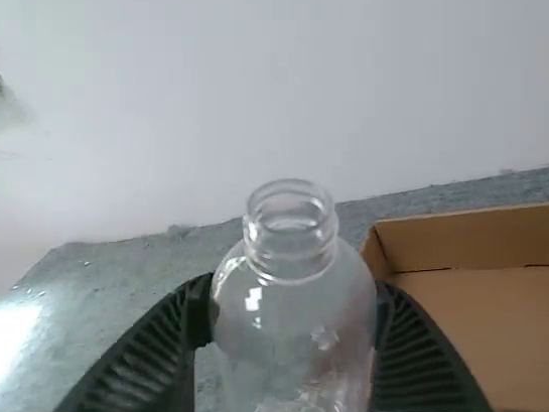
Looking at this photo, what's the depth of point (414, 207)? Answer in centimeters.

46.1 cm

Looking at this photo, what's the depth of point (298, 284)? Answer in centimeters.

11.0 cm

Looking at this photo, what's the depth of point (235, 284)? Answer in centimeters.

11.5 cm

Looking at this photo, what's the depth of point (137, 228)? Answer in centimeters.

66.8 cm

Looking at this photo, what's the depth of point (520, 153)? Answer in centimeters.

43.3 cm

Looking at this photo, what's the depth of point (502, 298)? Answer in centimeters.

31.8 cm

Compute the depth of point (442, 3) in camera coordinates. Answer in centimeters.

38.1 cm

